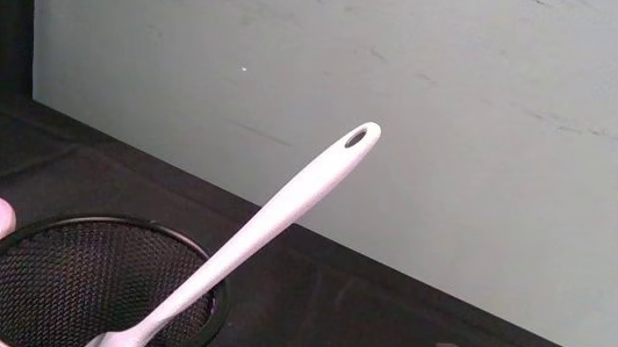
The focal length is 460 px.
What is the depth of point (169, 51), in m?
0.767
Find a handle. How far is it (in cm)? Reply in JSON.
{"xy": [339, 159], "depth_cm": 17.4}
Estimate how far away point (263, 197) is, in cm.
81.1
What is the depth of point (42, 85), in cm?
87.8
